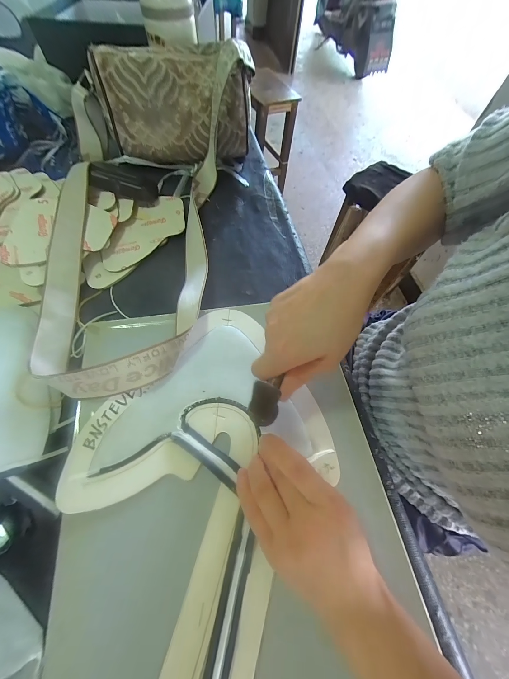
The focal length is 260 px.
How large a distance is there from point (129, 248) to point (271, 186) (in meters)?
0.280

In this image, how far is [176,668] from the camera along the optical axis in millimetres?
183

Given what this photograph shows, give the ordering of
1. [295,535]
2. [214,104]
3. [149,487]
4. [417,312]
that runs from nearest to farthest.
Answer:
[295,535], [417,312], [149,487], [214,104]

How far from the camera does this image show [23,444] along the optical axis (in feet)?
0.804

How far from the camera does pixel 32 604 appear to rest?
207mm

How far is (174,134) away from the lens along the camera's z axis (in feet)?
1.395

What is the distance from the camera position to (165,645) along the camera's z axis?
203mm

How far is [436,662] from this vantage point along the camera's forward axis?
0.166m

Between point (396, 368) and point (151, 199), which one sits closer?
point (396, 368)

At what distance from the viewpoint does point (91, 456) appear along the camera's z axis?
0.243 metres

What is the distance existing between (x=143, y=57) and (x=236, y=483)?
1.907 feet

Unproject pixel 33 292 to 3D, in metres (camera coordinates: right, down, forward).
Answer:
(-0.289, -0.061, 0.338)

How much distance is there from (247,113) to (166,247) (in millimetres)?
271

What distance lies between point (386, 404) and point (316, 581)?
19.9cm

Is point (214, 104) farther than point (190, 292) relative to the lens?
Yes

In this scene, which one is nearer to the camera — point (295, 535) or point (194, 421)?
point (295, 535)

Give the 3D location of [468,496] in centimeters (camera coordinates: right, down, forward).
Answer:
(14.1, 10.3, 17.0)

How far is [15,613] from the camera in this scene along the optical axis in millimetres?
204

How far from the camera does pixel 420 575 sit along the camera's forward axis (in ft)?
0.760

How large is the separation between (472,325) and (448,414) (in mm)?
64

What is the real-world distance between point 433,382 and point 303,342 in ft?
0.326

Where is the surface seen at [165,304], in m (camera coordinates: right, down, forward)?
(-0.123, -0.048, 0.359)

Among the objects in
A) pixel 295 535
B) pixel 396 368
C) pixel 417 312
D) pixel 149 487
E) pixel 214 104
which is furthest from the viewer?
pixel 214 104
